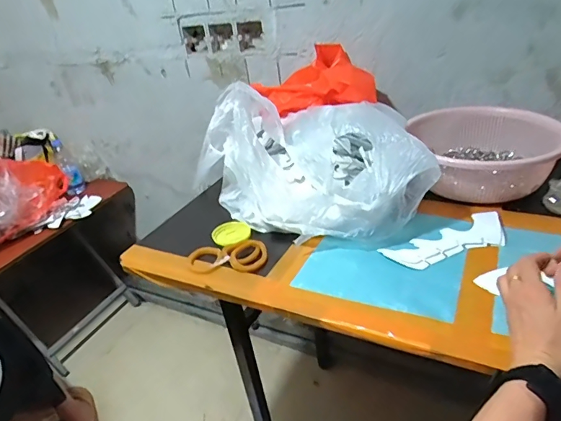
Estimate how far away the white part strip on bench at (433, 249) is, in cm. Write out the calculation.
Endpoints: (383, 255), (501, 221)
Actual size: about 18.8 cm
Size in pixels = sqrt((501 - 383)^2 + (255 - 221)^2) = 123 px
Focal length: about 420 px
Distance = focal length * actual size / size in pixels = 420 * 18.8 / 123 = 64.2 cm
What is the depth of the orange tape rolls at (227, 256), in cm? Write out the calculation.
Endpoints: (187, 257), (268, 255)
Actual size: about 13.2 cm
Size in pixels = sqrt((268 - 187)^2 + (257 - 255)^2) = 81 px
Distance = focal length * actual size / size in pixels = 420 * 13.2 / 81 = 68.4 cm
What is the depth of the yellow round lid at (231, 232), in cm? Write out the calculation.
Endpoints: (211, 237), (250, 228)
Actual size: about 7.2 cm
Size in pixels = sqrt((250 - 211)^2 + (237 - 228)^2) = 40 px
Distance = focal length * actual size / size in pixels = 420 * 7.2 / 40 = 75.6 cm
